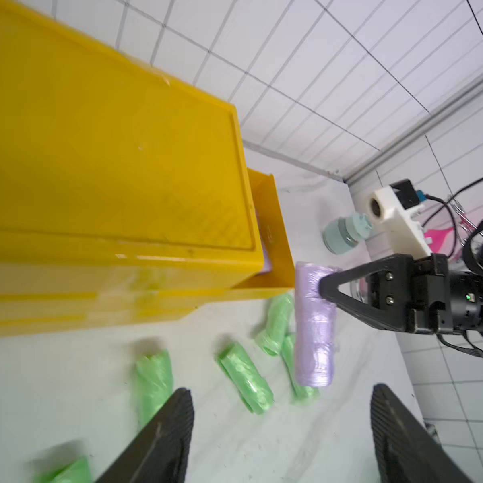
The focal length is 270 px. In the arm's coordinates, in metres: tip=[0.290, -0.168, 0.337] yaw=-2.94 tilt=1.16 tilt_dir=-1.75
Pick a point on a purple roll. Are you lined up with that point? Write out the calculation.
Purple roll: at (314, 329)
Spot straight below the gripper: (95, 413)
Error right in the picture ~ 0.125 m
Error up in the picture ~ 0.060 m
Picture right, in the arm's axes = (cos(yaw), sin(yaw)) = (cos(-2.94), sin(-2.94)) = (-0.980, -0.200)
Picture up, in the arm's axes = (-sin(yaw), cos(yaw)) = (0.200, -0.980)
Move = error right * picture right + error up * picture up = 0.125 * (-0.980, -0.200) + 0.060 * (0.200, -0.980) = (-0.111, -0.084) m
New position = tip + move = (0.290, -0.168) + (-0.111, -0.084) = (0.179, -0.252) m
Distance to move = sqrt((-0.111)**2 + (-0.084)**2) = 0.139 m
Lined up (within 0.02 m)? 0.139 >= 0.02, so no
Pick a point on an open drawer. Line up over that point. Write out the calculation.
Open drawer: at (273, 234)
Spot straight below the gripper: (95, 413)
Error right in the picture ~ 0.154 m
Error up in the picture ~ 0.221 m
Picture right, in the arm's axes = (cos(yaw), sin(yaw)) = (cos(-2.94), sin(-2.94)) = (-0.980, -0.200)
Picture up, in the arm's axes = (-sin(yaw), cos(yaw)) = (0.200, -0.980)
Move = error right * picture right + error up * picture up = 0.154 * (-0.980, -0.200) + 0.221 * (0.200, -0.980) = (-0.107, -0.247) m
New position = tip + move = (0.290, -0.168) + (-0.107, -0.247) = (0.183, -0.415) m
Distance to move = sqrt((-0.107)**2 + (-0.247)**2) = 0.269 m
Lined up before moving (within 0.02 m)? 0.269 >= 0.02, so no
